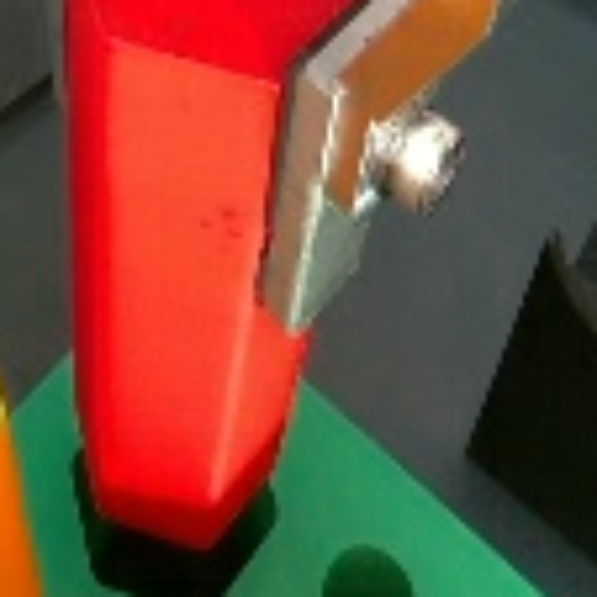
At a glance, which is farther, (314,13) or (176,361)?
(176,361)

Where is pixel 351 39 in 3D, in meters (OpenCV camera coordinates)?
(0.007, -0.026, 0.114)

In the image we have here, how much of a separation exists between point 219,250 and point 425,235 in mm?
215

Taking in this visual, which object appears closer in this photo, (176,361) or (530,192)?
(176,361)

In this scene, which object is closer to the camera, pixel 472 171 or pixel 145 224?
pixel 145 224

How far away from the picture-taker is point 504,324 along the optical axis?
0.320 metres

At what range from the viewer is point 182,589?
236 mm

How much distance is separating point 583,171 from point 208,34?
283 mm

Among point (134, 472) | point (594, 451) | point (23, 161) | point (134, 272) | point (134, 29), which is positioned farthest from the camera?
point (23, 161)

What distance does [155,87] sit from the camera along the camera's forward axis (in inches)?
4.59

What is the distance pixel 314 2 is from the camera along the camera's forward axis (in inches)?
4.96

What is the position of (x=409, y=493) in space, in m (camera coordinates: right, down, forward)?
(0.027, 0.037, 0.218)

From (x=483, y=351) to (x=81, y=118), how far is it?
0.681ft

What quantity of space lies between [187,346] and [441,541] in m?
0.094

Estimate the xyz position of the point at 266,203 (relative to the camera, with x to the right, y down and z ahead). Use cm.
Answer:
(-0.5, -1.1, 12.7)

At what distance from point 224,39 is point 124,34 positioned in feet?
0.046

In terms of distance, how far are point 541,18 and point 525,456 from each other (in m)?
0.208

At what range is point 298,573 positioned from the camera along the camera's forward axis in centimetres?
20.2

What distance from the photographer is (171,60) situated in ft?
0.375

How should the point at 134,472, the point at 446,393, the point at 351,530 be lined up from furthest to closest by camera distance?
the point at 446,393, the point at 351,530, the point at 134,472

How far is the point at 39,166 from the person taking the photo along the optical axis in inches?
13.16

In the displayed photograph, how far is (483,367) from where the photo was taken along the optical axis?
1.013 feet

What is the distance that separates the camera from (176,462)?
16.2 cm
